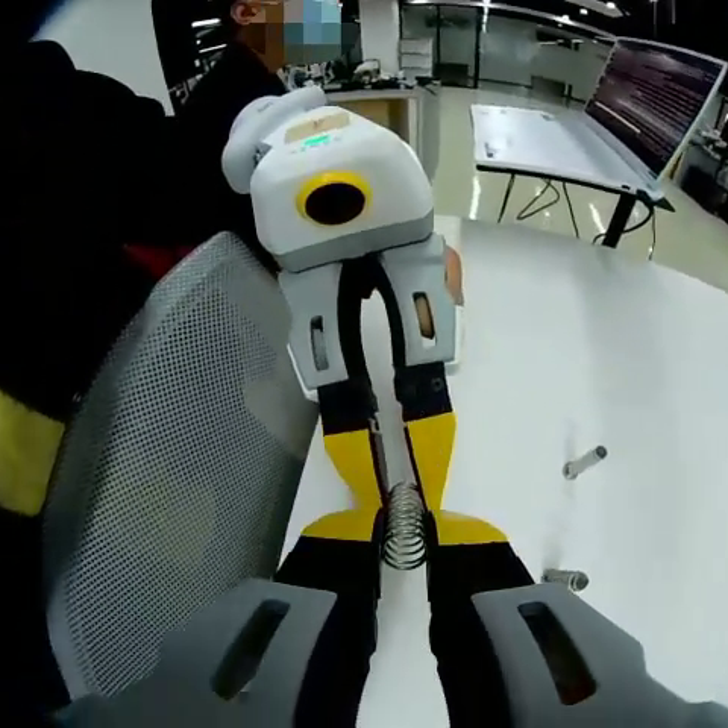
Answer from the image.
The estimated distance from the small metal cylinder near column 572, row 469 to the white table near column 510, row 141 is 41 centimeters.
